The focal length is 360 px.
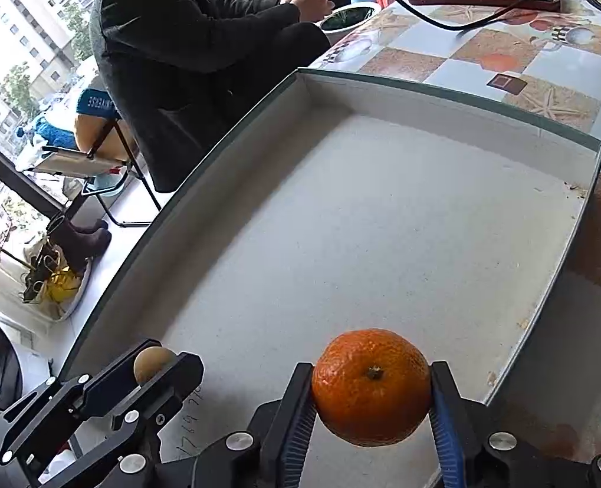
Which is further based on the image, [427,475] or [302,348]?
[302,348]

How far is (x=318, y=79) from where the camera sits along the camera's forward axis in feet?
0.79

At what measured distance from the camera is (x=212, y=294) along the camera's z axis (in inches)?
8.35

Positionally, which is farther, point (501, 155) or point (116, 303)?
point (116, 303)

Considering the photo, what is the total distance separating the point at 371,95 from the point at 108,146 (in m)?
1.13

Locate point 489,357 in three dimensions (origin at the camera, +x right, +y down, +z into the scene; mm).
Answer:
(76, 46, 128)

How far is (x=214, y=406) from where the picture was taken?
0.17 metres

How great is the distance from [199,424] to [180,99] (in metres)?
0.76

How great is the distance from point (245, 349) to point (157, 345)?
0.05m

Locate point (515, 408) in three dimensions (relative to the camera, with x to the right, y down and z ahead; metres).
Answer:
(0.082, 0.064, 0.114)

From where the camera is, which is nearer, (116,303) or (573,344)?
(573,344)

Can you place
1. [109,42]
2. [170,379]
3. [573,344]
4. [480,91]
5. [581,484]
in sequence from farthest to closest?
[109,42] → [480,91] → [170,379] → [573,344] → [581,484]

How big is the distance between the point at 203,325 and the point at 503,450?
17.4cm

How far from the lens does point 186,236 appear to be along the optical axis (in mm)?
239

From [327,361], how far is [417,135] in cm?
15.9

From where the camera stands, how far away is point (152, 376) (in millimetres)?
158

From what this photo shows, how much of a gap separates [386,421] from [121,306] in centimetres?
19.4

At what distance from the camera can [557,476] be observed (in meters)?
0.05

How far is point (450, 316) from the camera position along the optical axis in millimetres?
145

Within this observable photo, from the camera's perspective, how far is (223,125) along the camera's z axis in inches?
31.11

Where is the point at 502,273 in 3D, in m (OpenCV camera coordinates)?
(0.089, 0.012, 0.143)

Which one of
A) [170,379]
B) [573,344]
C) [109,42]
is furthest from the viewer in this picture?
[109,42]

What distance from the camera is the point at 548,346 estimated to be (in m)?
0.12
